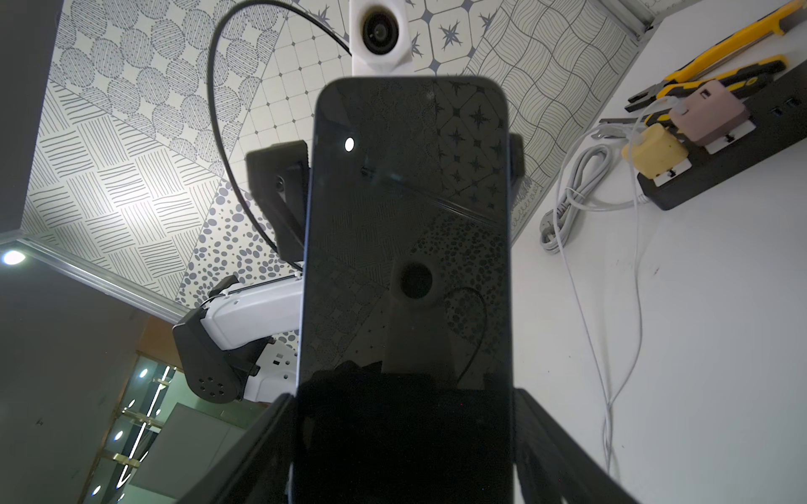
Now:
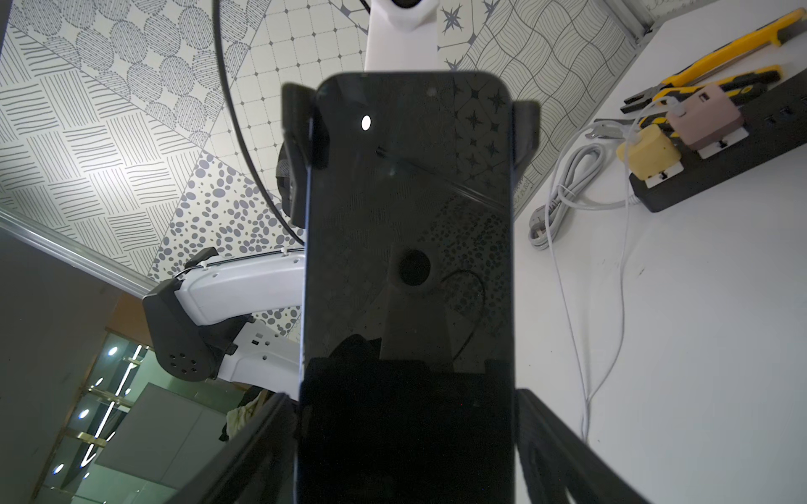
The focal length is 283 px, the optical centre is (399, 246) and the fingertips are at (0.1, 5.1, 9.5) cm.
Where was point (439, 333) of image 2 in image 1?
[441, 348]
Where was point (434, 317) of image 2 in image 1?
[435, 332]
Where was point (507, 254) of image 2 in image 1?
[500, 266]
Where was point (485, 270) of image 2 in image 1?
[475, 285]
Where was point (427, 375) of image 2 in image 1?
[431, 387]
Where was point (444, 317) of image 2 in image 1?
[446, 331]
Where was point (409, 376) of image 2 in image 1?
[417, 389]
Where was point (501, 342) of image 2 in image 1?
[497, 358]
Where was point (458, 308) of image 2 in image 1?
[451, 325]
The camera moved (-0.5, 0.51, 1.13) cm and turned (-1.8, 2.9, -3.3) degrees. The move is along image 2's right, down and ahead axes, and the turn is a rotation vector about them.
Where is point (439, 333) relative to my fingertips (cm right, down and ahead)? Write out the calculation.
Match in image 1: (441, 348)
Lens distortion: small
Corrected for the turn = (441, 348) rotated by (1.8, -2.9, 3.3) degrees = (421, 339)
Shift in x = 421 - 439 = -18 px
Pixels from centre = 421 - 399 = 22 px
Depth = (focal length · move right - pixels from centre · move ahead) / shift = (283 · (-0.5) - 22 · 1.13) / (-18) = (-141.5 - 24.86) / (-18) = -166.36 / (-18) = 9.2 cm
Right of the camera ≈ 1.3 cm
Down from the camera ≈ 2.7 cm
Offset = (right, down, depth) - fingertips = (1.3, 2.7, 9.2) - (0.1, 5.1, 9.5) = (1.2, -2.4, -0.3) cm
Would closing now pinch that exact spot? no
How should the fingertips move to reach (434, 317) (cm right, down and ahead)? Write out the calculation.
Match in image 1: (435, 332)
Lens distortion: small
Corrected for the turn = (435, 332) rotated by (1.8, -2.9, 3.3) degrees = (416, 323)
Shift in x = 416 - 434 = -18 px
Pixels from centre = 416 - 399 = 17 px
Depth = (focal length · move right - pixels from centre · move ahead) / shift = (283 · (-0.5) - 17 · 1.13) / (-18) = (-141.5 - 19.21) / (-18) = -160.71 / (-18) = 8.9 cm
Right of the camera = (x - centre x) · depth / focal length = (434 - 399) · 8.9 / 283 = 1.1 cm
Down from the camera = (y - centre y) · depth / focal length = (317 - 246) · 8.9 / 283 = 2.2 cm
Offset = (right, down, depth) - fingertips = (1.1, 2.2, 8.9) - (0.1, 5.1, 9.5) = (1.0, -2.9, -0.6) cm
Would closing now pinch that exact spot? no
